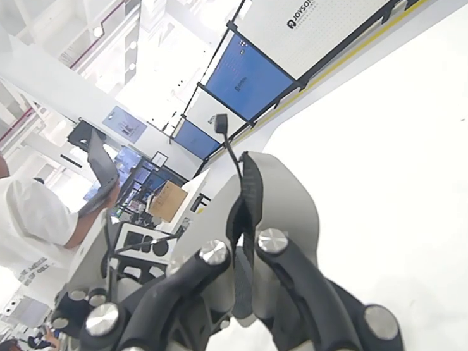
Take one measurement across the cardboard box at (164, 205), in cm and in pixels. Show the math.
Physical size ~ 22.4 cm
Edges: (158, 217), (177, 186)
Size in pixels = sqrt((177 - 158)**2 + (217 - 186)**2) = 36 px
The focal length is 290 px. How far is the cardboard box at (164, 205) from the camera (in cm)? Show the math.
Distance from the camera = focal length * physical size / size in pixels = 290 * 22.4 / 36 = 180.4 cm
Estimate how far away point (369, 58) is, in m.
2.15
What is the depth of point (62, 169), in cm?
505.8
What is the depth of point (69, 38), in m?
4.72
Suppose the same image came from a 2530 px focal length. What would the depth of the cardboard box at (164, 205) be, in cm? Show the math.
Distance from the camera = focal length * physical size / size in pixels = 2530 * 22.4 / 36 = 1574.2 cm
